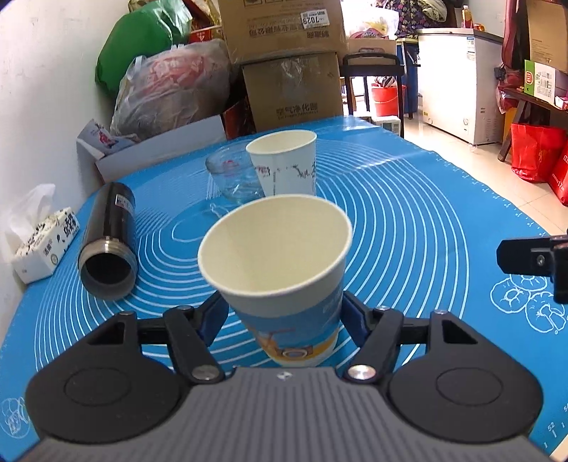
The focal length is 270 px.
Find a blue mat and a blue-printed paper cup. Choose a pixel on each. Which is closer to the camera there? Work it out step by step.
Blue mat: at (408, 220), depth: about 23.9 cm
Blue-printed paper cup: at (280, 270), depth: about 14.4 cm
Depths: 14.4 < 23.9
Closer: blue-printed paper cup
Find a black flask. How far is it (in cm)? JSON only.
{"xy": [108, 237], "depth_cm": 20.7}
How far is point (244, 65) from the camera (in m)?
0.55
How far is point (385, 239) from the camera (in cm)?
22.5
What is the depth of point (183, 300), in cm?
21.1
